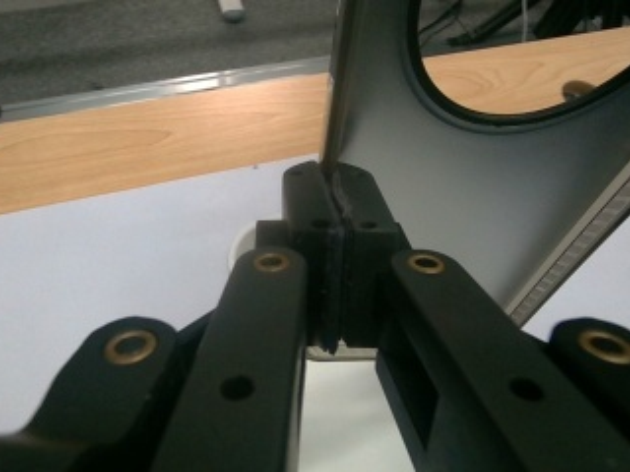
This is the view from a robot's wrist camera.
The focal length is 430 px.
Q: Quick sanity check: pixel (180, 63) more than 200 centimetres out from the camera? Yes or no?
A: No.
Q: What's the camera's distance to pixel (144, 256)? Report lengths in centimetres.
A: 26.7 centimetres.
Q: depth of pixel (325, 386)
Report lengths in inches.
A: 9.7 inches.
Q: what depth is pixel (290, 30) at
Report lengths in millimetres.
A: 1348 millimetres.
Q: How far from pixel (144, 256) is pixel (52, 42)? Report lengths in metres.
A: 1.231 metres.
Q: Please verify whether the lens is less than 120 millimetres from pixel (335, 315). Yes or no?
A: Yes.
